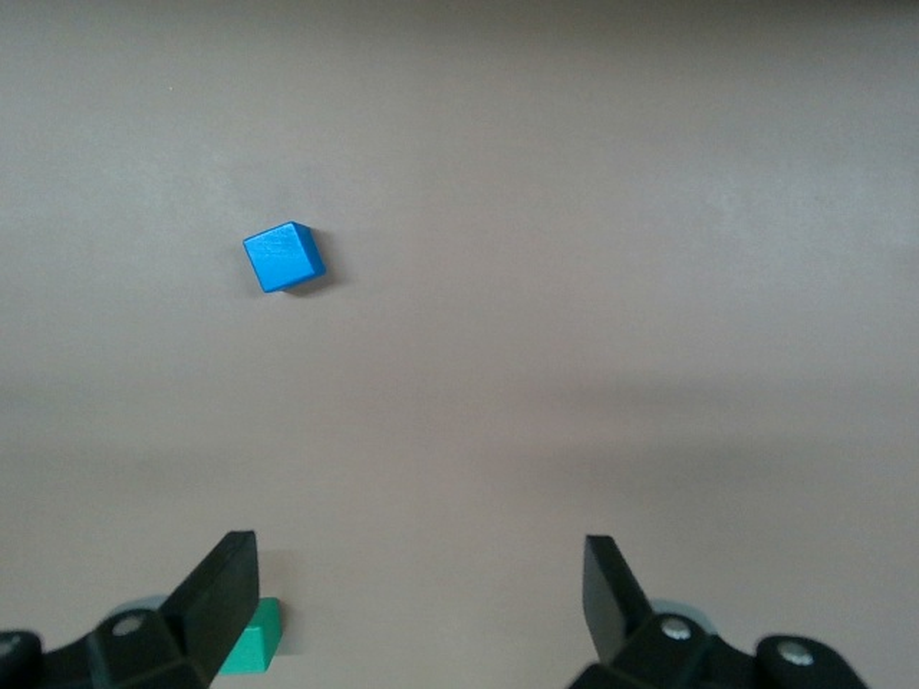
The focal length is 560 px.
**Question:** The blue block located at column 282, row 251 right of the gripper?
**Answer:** no

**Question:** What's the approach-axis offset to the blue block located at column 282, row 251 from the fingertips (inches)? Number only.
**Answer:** 13.0

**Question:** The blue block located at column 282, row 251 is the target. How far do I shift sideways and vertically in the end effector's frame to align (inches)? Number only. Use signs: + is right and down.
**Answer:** -5.6, -4.1

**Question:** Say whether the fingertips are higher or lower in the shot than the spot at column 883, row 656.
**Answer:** higher

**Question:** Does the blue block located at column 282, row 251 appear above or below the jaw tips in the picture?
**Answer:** above

